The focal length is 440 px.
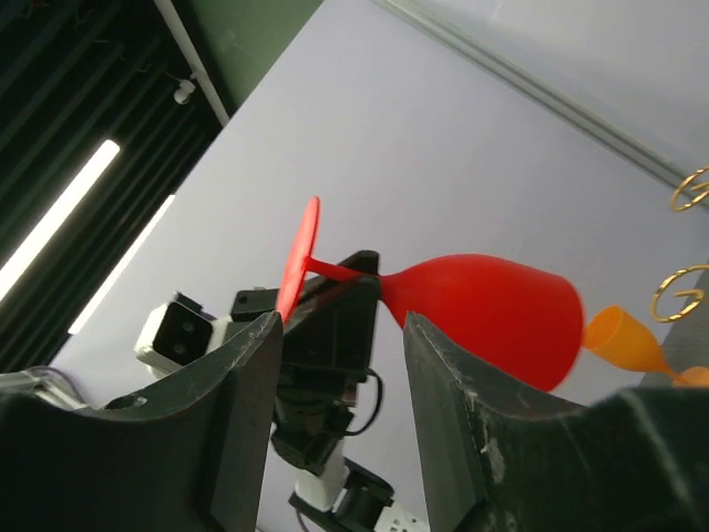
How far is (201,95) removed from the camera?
6.600ft

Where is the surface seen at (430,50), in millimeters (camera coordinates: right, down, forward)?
(172, -462, 907)

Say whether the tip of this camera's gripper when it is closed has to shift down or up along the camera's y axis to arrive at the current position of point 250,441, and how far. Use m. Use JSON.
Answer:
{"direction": "down", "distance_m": 0.023}

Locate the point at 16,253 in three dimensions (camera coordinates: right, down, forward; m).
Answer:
(-1.254, -0.067, 1.623)

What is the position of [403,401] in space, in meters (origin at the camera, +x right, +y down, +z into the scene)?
(0.102, 0.241, 0.803)

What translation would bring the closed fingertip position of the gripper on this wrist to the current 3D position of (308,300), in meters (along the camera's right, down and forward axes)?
(-0.022, 0.000, 0.115)

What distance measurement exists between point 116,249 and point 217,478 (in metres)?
2.349

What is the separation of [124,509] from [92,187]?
2.119 metres

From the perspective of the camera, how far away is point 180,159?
212.5 cm

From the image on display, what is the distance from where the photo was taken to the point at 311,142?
87.5 centimetres

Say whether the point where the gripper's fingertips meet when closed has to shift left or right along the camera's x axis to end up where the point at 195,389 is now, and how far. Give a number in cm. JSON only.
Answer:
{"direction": "left", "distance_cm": 2.7}

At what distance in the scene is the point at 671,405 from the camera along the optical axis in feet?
0.111

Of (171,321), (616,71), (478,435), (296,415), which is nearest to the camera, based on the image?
(478,435)

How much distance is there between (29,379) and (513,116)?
99.9 cm

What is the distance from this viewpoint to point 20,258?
164.6cm

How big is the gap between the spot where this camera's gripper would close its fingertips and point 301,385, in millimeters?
153

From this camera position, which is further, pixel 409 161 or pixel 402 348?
pixel 409 161

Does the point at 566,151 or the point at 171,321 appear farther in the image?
the point at 566,151

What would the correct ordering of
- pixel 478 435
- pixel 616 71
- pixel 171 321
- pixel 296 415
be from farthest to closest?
pixel 616 71 → pixel 296 415 → pixel 171 321 → pixel 478 435

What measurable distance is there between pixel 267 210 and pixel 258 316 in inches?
23.36

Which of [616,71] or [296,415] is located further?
[616,71]

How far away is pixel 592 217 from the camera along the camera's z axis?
0.869 m

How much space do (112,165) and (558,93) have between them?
5.749ft

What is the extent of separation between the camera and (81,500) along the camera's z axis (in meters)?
0.045

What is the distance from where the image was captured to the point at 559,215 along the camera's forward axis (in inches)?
34.18

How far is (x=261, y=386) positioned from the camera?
0.383ft

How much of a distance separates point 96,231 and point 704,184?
2.131 m
